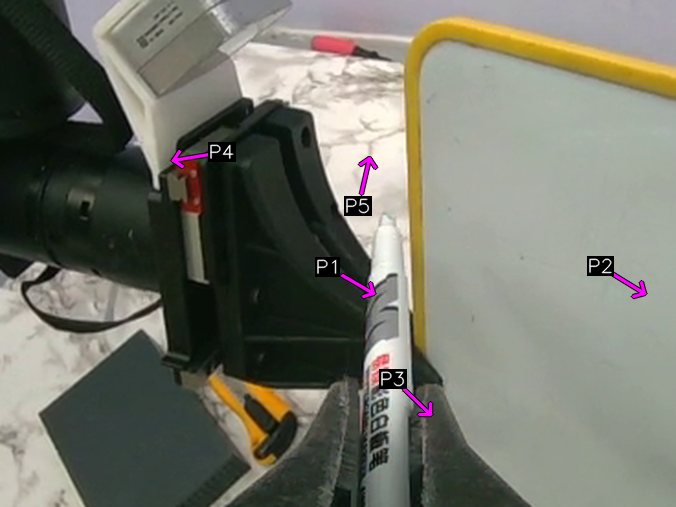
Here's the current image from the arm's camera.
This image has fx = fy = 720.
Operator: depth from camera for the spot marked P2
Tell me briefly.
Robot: Roughly 19cm from the viewpoint.
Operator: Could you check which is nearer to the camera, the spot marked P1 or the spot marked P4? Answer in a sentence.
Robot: It looks like the spot marked P1 is nearer.
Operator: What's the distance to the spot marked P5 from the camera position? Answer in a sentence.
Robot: I'd say 65cm.
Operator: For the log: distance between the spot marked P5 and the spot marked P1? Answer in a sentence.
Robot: They're about 48cm apart.
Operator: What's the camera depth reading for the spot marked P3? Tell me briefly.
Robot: Roughly 12cm from the viewpoint.
